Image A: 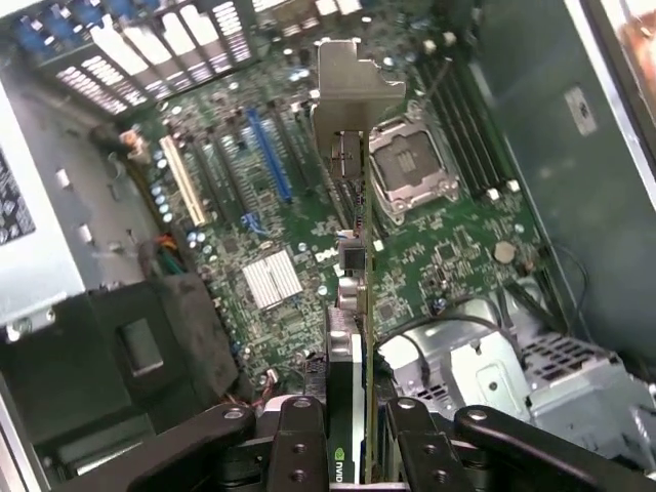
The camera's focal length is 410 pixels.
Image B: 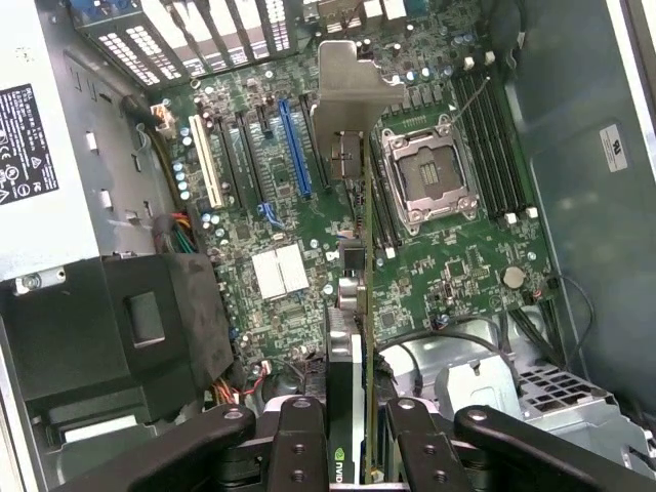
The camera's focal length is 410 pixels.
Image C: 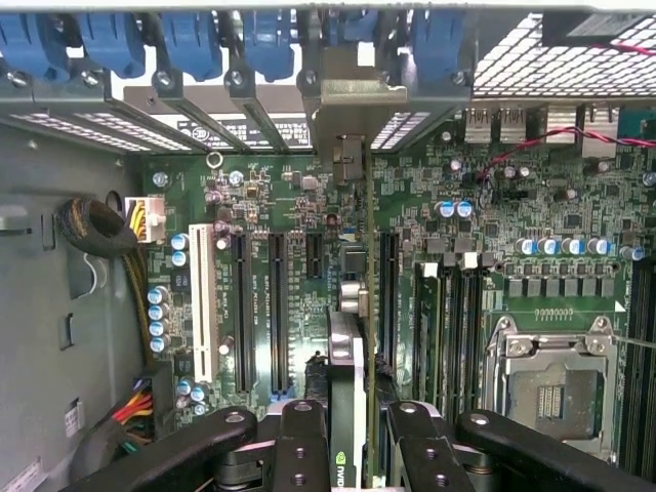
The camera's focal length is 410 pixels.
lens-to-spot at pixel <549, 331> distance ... 9.0 inches
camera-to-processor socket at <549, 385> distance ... 9.1 inches
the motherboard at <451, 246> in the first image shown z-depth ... 14.9 inches
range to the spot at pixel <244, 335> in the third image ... 9.0 inches
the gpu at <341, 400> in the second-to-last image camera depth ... 5.1 inches
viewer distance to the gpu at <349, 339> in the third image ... 5.6 inches
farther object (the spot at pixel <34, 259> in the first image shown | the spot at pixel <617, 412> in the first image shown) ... The spot at pixel <617, 412> in the first image shown
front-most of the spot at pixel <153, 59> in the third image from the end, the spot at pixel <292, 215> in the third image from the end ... The spot at pixel <153, 59> in the third image from the end
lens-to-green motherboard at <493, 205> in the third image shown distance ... 8.8 inches
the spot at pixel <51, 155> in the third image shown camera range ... 6.2 inches
